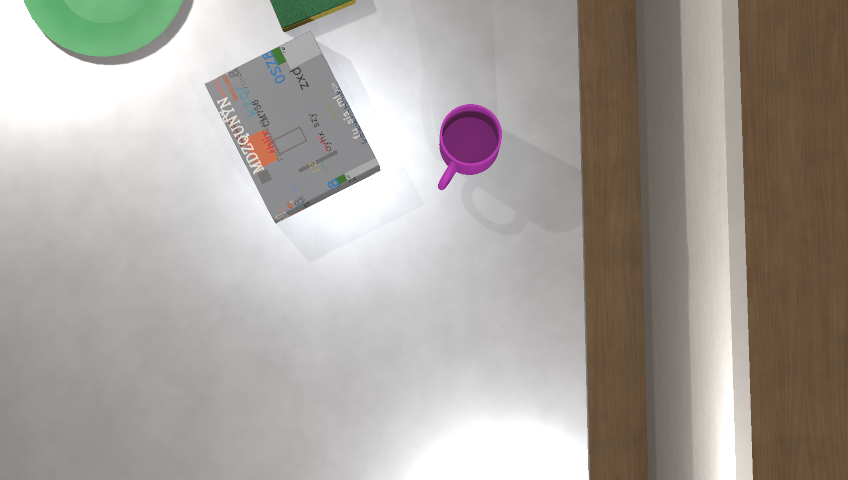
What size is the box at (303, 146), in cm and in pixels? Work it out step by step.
Actual size ≈ 20.5 cm
Opposite edges: (258, 57), (328, 196)
Size in the image = sqrt((328 - 258)^2 + (196 - 57)^2) = 156 px
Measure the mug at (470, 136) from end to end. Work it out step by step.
Actual size ≈ 9.1 cm
Opposite edges: (469, 174), (471, 104)
Size in the image = sqrt((471 - 469)^2 + (174 - 104)^2) = 70 px
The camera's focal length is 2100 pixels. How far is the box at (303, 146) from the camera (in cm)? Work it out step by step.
Distance = focal length * actual size / size in the image = 2100 * 20.5 / 156 = 276.0 cm
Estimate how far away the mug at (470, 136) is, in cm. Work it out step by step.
Distance = focal length * actual size / size in the image = 2100 * 9.1 / 70 = 273.0 cm
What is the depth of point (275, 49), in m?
2.739
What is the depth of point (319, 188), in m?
2.722
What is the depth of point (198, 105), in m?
2.793
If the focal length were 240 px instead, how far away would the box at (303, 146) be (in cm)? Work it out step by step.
Distance = focal length * actual size / size in the image = 240 * 20.5 / 156 = 31.5 cm
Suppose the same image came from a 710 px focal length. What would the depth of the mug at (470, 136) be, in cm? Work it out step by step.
Distance = focal length * actual size / size in the image = 710 * 9.1 / 70 = 92.3 cm
